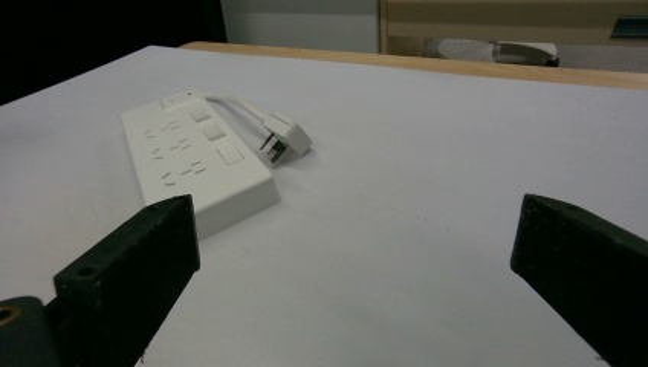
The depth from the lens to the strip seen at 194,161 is 25.9 cm.
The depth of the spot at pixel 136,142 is 29.7 cm.
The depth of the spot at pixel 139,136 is 30.6 cm.
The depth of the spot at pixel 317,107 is 35.9 cm.
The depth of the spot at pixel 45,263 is 22.7 cm.
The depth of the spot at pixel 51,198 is 28.9 cm.
